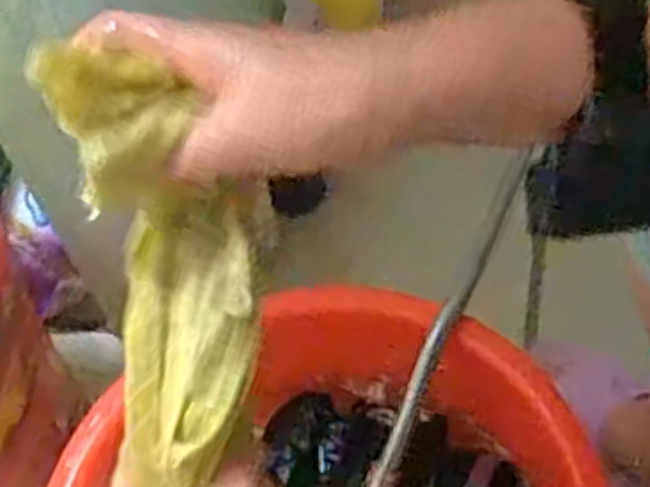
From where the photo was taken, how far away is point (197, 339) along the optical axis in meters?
0.38

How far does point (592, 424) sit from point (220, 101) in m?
0.59

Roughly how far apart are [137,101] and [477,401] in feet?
1.08

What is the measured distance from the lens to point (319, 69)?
0.36m

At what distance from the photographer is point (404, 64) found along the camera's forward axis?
1.146 feet

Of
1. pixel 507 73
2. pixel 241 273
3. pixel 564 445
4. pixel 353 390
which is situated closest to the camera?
pixel 507 73

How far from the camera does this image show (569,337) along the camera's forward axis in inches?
33.33

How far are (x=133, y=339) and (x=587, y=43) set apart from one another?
0.20 metres

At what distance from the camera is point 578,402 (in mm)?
854

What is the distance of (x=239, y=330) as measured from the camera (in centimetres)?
37.9

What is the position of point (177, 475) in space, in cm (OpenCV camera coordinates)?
(-5.3, 8.3, 36.0)

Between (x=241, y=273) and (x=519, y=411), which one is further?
(x=519, y=411)

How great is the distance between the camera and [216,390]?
371 mm

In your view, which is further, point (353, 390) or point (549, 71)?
point (353, 390)

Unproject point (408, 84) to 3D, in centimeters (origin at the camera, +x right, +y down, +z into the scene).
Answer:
(2.9, -5.6, 34.7)

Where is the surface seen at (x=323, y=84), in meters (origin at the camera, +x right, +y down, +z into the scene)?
(-0.001, -0.057, 0.357)

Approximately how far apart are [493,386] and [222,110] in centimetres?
30.8

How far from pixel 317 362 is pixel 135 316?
0.906ft

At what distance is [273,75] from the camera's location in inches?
14.34

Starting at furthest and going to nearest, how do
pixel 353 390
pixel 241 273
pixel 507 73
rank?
pixel 353 390 > pixel 241 273 > pixel 507 73

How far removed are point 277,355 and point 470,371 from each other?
0.12 metres

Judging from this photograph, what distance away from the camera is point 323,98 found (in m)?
0.35

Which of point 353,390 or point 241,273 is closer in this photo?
point 241,273
